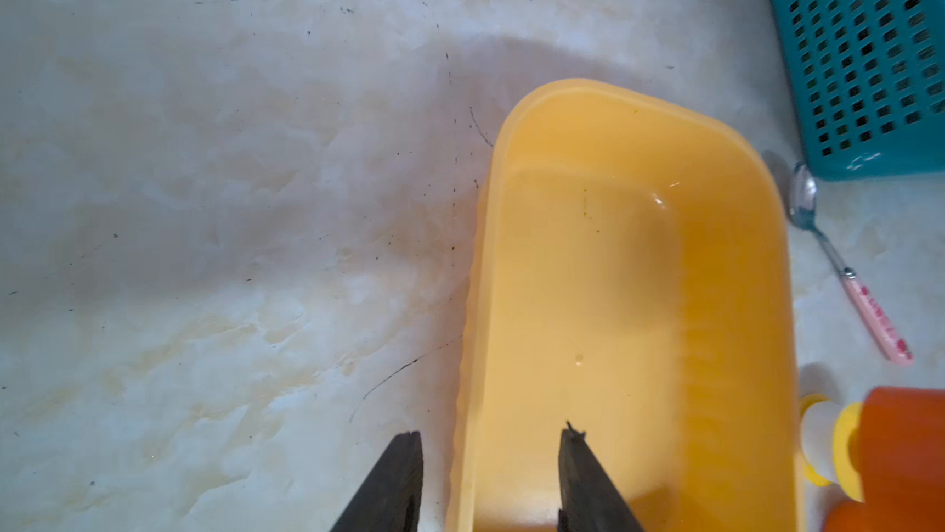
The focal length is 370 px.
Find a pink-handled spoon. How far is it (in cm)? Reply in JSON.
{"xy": [802, 184], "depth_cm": 28.6}
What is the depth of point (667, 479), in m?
0.217
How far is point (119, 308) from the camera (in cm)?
15.3
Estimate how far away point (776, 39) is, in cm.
31.3
